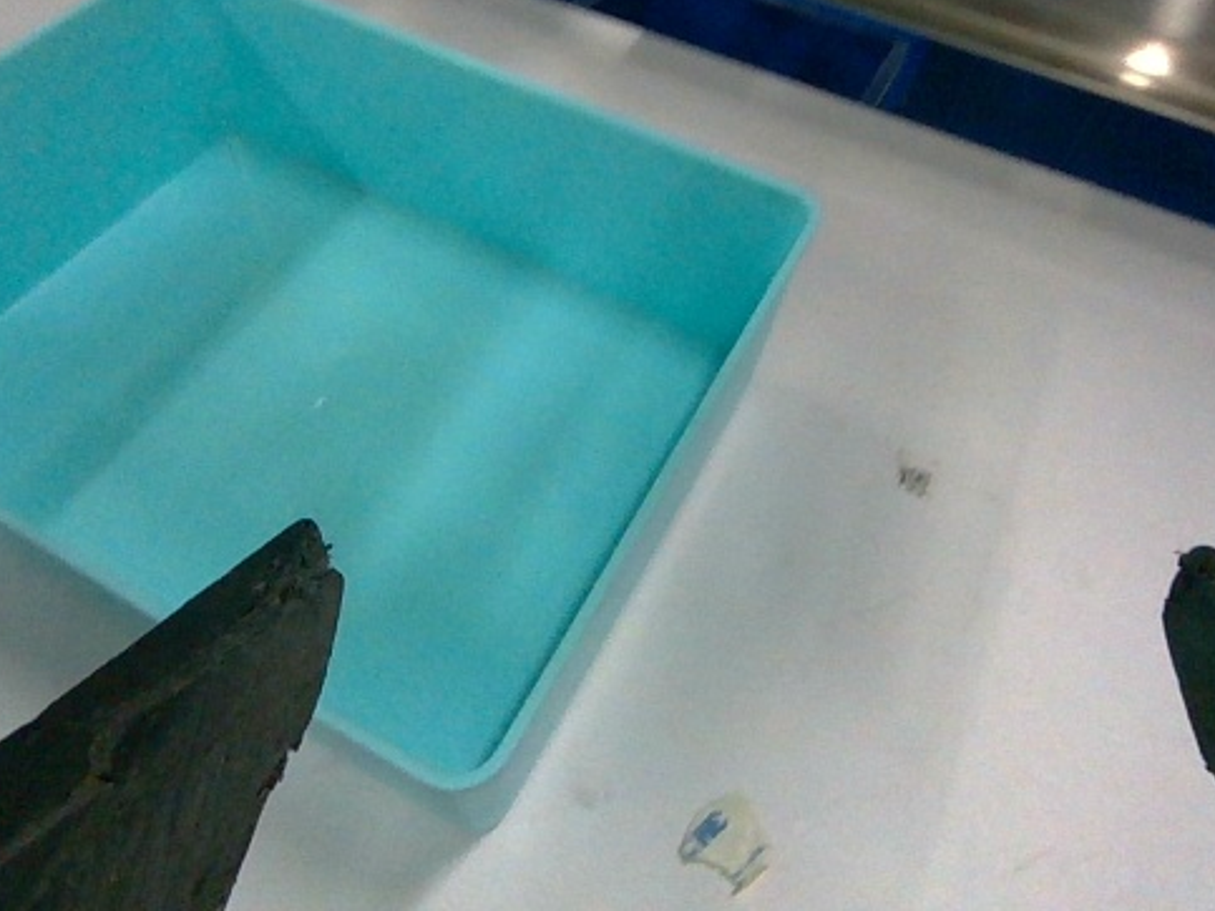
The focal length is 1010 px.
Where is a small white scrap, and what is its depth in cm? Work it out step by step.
Pixel: (720, 844)
Edge pixels: (695, 817), (766, 860)
Size in pixels = √((766 − 695)² + (860 − 817)²) = 83 px
Actual size ≈ 2.6 cm
Depth = focal length × actual size ÷ size in pixels = 1010 × 2.6 ÷ 83 = 31.6 cm
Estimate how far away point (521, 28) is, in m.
0.609
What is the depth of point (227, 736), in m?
0.081
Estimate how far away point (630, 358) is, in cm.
44.7
